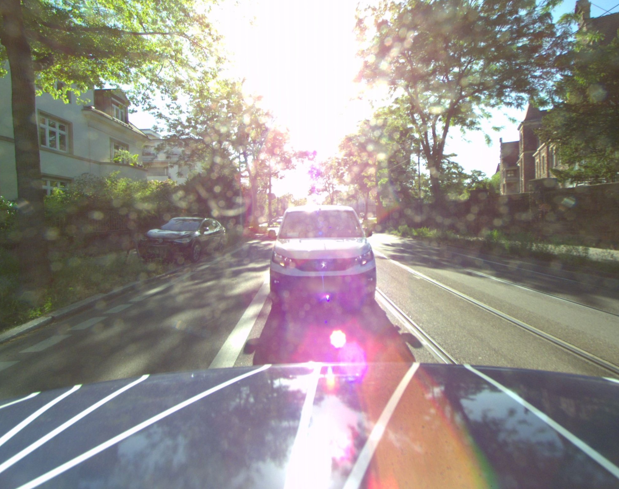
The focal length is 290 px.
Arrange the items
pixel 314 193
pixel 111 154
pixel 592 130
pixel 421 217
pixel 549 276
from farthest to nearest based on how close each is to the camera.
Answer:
1. pixel 314 193
2. pixel 421 217
3. pixel 111 154
4. pixel 592 130
5. pixel 549 276

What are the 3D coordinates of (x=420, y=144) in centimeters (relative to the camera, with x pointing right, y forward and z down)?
(593, 1471, -535)

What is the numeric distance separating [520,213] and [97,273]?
16651 millimetres

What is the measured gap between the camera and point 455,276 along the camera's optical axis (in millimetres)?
7812

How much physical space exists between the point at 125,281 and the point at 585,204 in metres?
15.4

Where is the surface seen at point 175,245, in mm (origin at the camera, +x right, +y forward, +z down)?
(-4421, 9806, -13)

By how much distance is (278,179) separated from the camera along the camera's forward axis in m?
41.8

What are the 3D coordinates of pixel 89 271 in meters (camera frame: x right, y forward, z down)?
(-5.54, 7.58, 0.63)

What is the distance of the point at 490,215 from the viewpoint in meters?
15.8

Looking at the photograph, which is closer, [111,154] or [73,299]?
[73,299]

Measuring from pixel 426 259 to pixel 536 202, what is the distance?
651 centimetres

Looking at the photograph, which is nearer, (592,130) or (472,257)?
(472,257)

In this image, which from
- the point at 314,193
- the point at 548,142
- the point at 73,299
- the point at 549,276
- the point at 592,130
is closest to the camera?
the point at 73,299

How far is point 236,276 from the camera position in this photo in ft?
28.1

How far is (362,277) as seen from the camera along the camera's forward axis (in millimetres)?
4437

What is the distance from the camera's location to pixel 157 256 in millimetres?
9609

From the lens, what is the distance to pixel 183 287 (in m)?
7.56

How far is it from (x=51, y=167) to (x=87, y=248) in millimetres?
7797

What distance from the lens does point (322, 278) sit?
431 centimetres

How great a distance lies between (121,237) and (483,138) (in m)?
20.1

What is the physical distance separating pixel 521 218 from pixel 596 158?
28.3 feet

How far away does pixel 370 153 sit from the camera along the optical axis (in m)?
26.2

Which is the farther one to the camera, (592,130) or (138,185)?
(138,185)
